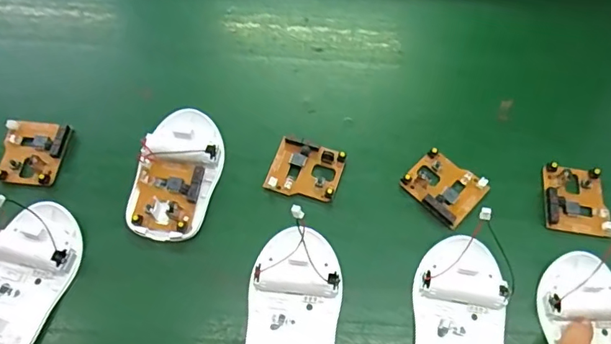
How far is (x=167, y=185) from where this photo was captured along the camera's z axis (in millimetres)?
339

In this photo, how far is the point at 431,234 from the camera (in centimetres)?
33.5

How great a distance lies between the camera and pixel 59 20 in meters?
0.408

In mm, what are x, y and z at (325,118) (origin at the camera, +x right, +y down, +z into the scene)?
(15, -42, 377)

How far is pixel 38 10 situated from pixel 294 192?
0.906ft

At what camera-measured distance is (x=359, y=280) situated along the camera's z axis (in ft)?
1.059

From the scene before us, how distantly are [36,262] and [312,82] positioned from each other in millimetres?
235

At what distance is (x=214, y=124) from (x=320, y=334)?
0.565ft

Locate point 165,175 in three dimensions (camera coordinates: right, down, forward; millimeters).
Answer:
(-99, 2, 342)

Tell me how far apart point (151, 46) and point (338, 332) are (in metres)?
0.268

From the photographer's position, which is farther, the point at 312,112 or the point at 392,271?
the point at 312,112

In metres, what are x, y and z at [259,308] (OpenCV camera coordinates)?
(-0.029, 0.087, 0.309)

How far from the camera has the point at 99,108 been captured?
386mm

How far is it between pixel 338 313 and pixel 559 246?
161mm

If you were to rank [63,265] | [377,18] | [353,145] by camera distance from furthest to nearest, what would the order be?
1. [377,18]
2. [353,145]
3. [63,265]

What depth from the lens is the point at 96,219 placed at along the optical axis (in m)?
0.330

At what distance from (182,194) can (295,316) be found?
11.4 centimetres

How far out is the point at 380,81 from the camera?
0.396m

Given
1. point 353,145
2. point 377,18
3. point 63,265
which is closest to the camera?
point 63,265

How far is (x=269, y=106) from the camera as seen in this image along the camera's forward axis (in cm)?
38.1

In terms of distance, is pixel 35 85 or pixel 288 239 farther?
pixel 35 85

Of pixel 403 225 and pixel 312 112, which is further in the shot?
pixel 312 112

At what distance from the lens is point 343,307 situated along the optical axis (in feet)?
1.027
